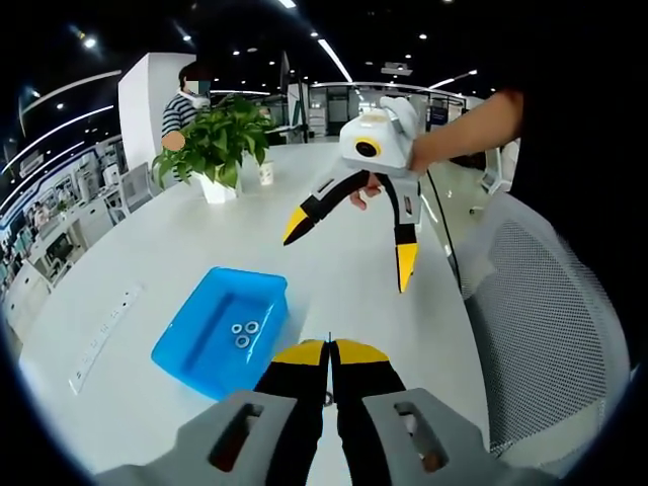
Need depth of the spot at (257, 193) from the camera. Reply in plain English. 66.8 centimeters from the camera.
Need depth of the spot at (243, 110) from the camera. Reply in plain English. 51.3 centimeters from the camera.
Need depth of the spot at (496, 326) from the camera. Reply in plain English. 21.0 centimeters from the camera.
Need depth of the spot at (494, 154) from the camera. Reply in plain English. 148.3 centimeters from the camera.
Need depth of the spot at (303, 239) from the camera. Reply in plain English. 42.8 centimeters from the camera.
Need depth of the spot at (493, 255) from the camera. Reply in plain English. 26.1 centimeters from the camera.
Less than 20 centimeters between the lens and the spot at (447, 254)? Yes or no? no
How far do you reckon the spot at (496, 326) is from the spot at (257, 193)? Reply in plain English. Straight line: 71.0 centimeters.
